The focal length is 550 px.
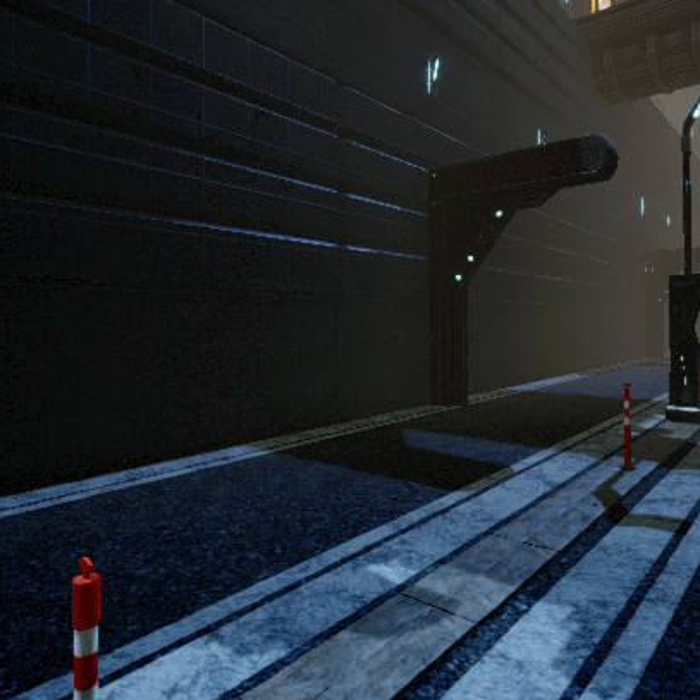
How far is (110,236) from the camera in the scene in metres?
6.45

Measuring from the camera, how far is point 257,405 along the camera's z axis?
8.43m

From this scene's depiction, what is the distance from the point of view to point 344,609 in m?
3.50

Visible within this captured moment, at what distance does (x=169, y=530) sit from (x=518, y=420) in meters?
6.61

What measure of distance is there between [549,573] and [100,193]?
5.97m

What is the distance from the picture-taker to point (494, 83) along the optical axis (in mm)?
13934

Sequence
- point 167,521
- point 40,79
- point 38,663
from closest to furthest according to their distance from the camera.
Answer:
1. point 38,663
2. point 167,521
3. point 40,79

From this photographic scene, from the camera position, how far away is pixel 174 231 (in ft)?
23.1

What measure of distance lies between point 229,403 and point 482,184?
637cm

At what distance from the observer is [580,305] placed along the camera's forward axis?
18.6m

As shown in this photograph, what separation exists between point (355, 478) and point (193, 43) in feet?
19.5

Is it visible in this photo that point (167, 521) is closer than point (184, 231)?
Yes

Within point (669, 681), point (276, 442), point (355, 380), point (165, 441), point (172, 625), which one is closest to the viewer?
point (669, 681)

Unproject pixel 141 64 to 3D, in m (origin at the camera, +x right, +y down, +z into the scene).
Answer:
(-2.55, -3.51, 6.64)

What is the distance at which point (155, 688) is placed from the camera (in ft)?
9.08

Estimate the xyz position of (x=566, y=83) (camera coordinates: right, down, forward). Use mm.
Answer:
(7081, -8720, 17224)

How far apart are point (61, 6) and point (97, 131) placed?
133cm

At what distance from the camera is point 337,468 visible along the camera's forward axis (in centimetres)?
666

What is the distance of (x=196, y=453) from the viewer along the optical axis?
298 inches

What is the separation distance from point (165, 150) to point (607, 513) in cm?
645

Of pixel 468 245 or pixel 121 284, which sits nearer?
pixel 121 284

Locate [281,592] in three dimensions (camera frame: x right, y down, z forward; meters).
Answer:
(-0.44, 1.56, 3.68)

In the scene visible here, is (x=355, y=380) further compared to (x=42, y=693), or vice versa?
(x=355, y=380)
